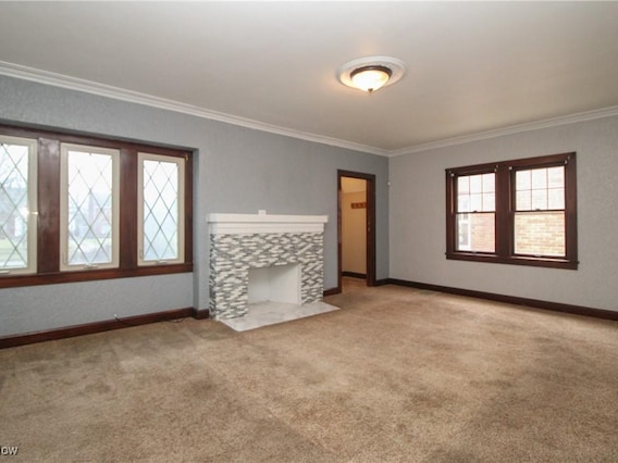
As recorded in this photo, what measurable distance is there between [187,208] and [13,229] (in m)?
1.75

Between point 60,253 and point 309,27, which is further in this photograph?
point 60,253

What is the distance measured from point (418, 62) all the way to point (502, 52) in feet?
2.19

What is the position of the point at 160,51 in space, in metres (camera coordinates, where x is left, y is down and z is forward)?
(1.25, -1.52, 2.82)

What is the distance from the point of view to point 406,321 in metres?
4.23

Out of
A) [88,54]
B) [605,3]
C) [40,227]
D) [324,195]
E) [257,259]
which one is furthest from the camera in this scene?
[324,195]

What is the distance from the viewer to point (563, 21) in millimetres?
2405

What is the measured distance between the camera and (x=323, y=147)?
18.5ft

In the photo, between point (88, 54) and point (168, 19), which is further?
point (88, 54)

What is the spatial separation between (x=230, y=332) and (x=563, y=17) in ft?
13.2

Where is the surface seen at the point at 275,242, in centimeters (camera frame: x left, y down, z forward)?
(47, 16, 470)

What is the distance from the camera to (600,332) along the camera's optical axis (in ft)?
12.5

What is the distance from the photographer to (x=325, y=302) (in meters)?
5.19

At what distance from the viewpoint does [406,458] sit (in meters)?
1.77

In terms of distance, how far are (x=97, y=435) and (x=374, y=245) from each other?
5254mm

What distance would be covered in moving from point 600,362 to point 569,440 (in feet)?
5.01

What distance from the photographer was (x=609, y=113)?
4.25 metres

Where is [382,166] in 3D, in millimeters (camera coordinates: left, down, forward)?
(-1439, -1271, 6620)

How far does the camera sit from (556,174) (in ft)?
15.6

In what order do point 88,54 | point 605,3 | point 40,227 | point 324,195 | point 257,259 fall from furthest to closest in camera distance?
1. point 324,195
2. point 257,259
3. point 40,227
4. point 88,54
5. point 605,3

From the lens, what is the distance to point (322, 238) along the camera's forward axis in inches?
209

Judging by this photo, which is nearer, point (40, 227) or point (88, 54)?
point (88, 54)

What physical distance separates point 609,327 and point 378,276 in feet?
11.1
